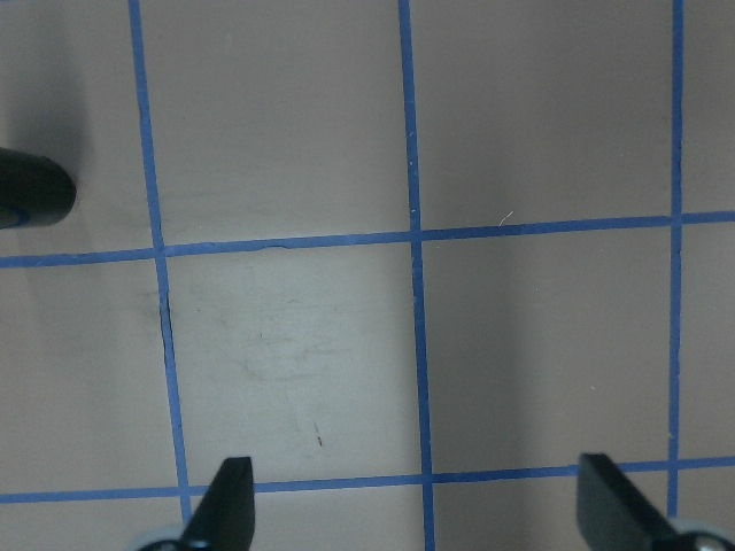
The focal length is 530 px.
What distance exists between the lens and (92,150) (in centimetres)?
48.9

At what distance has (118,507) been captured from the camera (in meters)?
0.529

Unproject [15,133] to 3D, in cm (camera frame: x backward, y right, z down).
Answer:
(-48.8, -33.0, -13.0)

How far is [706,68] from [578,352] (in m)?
0.282

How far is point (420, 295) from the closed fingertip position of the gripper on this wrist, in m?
0.344

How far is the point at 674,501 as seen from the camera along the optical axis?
1.710ft

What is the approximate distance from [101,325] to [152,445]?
128 millimetres

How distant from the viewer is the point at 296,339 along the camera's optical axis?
0.507 meters

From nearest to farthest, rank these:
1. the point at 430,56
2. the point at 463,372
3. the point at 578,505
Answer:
the point at 578,505, the point at 430,56, the point at 463,372

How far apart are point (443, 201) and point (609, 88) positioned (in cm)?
17.8

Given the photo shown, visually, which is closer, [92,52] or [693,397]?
[92,52]

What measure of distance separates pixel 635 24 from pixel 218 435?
542 mm

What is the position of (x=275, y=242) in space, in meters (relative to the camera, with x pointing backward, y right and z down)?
(-0.497, -0.091, -0.030)

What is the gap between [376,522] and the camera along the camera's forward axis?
52.8 cm

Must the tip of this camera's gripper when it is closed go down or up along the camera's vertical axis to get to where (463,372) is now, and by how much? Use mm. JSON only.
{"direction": "down", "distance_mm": 36}

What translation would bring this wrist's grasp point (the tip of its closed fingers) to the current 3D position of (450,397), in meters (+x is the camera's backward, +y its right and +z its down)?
(-0.352, 0.063, 0.060)

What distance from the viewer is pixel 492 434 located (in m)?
0.516

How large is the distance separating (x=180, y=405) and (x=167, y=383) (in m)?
0.025

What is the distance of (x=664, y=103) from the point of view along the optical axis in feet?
1.568

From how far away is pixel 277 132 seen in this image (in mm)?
485

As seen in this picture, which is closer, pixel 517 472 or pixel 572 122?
pixel 572 122

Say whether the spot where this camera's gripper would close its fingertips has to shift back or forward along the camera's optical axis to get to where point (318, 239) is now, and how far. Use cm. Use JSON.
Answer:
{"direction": "forward", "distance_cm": 33.5}

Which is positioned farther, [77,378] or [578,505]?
[77,378]

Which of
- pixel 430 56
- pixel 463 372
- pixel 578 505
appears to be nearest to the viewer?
pixel 578 505

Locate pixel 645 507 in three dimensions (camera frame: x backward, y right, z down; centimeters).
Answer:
(-11.6, 6.0, 5.1)

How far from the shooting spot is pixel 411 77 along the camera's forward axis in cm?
47.8

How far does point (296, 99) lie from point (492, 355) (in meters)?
0.299
